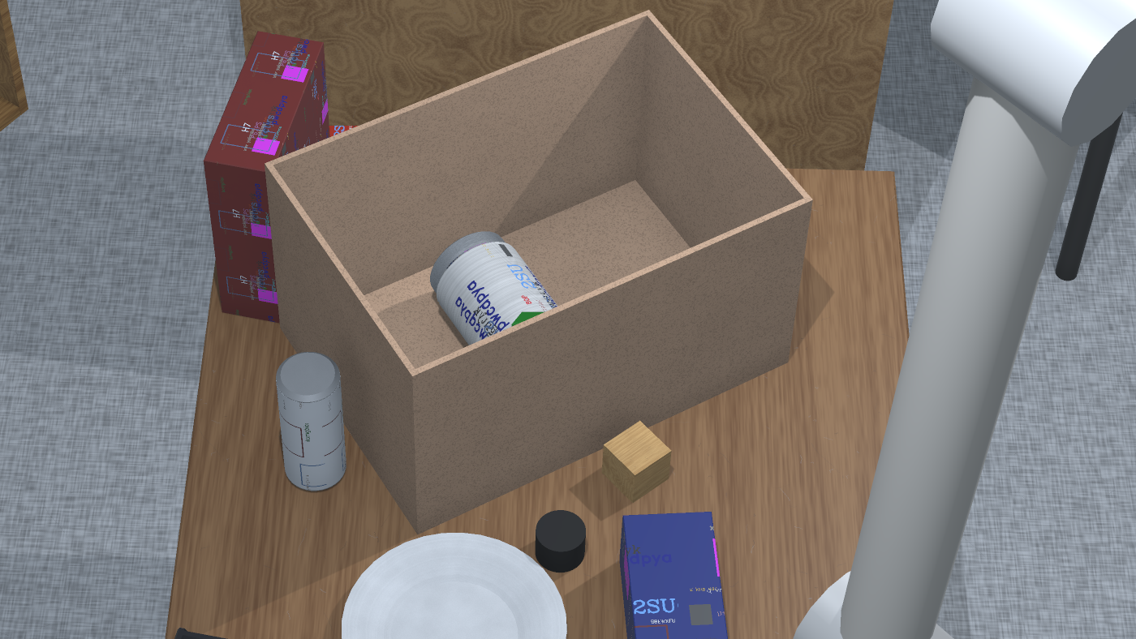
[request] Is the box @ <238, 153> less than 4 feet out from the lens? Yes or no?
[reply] no
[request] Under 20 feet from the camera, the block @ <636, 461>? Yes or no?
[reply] yes
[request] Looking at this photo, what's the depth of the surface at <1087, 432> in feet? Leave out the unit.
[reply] 10.1
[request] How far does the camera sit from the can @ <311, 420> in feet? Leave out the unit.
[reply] 6.9
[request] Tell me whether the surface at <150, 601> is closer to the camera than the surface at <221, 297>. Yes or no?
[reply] no
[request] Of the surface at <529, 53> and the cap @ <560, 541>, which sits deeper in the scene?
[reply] surface at <529, 53>
